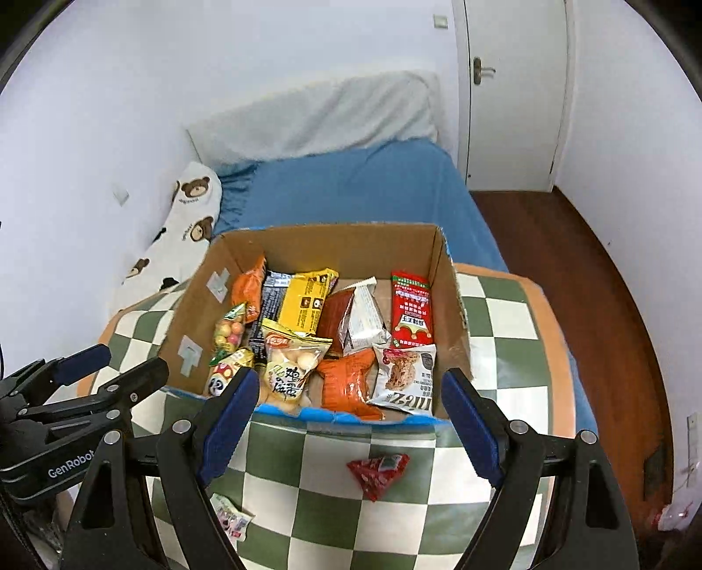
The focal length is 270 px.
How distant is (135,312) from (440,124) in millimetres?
1748

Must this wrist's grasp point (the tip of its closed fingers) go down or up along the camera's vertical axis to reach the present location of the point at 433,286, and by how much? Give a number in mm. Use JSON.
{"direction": "up", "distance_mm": 51}

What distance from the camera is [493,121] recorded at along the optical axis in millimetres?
1303

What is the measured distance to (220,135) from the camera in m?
1.345

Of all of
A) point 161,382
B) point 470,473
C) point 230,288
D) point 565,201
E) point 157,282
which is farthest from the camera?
point 565,201

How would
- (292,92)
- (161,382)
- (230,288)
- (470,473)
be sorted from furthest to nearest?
(292,92) → (230,288) → (470,473) → (161,382)

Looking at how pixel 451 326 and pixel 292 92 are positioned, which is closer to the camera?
pixel 451 326

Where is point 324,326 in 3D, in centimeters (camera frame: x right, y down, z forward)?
(-3.3, 3.9, 35.6)

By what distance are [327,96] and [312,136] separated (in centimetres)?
26.6

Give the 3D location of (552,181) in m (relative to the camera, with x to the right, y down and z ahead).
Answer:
(1.637, -0.932, 1.583)

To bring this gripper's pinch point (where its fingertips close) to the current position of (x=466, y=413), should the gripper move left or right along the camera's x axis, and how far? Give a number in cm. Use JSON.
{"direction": "right", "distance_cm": 4.3}

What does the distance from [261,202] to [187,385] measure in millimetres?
1111

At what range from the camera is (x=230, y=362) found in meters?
0.309

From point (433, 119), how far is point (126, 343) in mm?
1760

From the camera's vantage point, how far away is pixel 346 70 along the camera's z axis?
1126 mm

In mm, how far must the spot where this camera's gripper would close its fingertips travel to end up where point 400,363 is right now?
177

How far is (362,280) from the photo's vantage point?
432 millimetres

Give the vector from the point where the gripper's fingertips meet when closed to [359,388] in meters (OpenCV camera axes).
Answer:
(0.010, 0.065, 0.158)

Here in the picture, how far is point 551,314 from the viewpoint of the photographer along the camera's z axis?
13.99 inches

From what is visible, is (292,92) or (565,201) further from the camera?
(565,201)

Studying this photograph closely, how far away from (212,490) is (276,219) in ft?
3.485

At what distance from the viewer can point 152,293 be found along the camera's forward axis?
2.900 ft

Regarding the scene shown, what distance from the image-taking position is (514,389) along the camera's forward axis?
0.294 m

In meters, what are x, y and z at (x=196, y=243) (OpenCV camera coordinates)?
(-0.707, -0.249, 1.102)

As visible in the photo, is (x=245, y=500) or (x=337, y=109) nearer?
(x=245, y=500)

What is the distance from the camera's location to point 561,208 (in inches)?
60.48

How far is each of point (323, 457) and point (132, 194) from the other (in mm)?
1415
